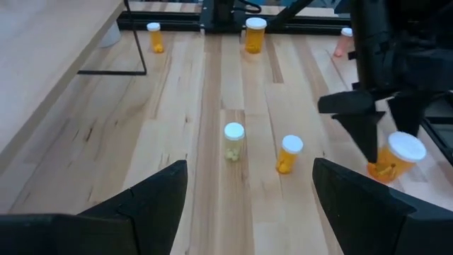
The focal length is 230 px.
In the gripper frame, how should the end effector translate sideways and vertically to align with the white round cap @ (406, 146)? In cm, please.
21.7 right / 6.3 down

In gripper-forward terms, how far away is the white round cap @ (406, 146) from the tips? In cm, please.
17.0

